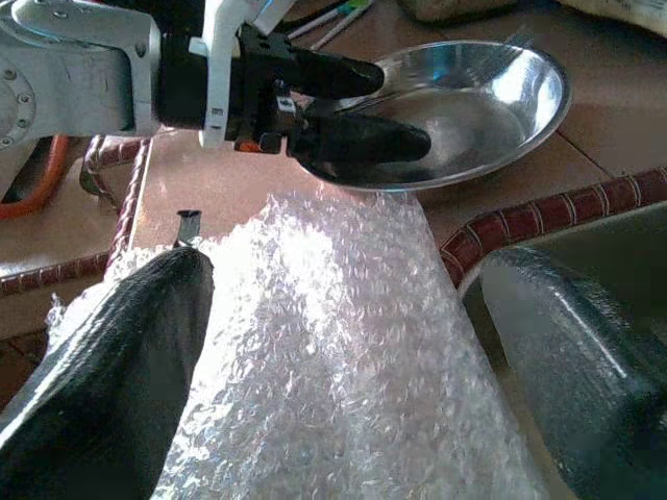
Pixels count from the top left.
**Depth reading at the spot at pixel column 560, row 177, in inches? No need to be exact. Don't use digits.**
ten inches

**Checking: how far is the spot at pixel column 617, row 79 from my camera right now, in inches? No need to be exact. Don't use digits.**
twelve inches

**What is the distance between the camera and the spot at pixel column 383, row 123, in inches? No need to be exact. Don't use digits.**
nine inches

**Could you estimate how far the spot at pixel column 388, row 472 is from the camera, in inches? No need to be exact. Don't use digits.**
five inches

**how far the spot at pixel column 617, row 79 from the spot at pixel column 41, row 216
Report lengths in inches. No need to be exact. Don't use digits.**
twenty-five inches

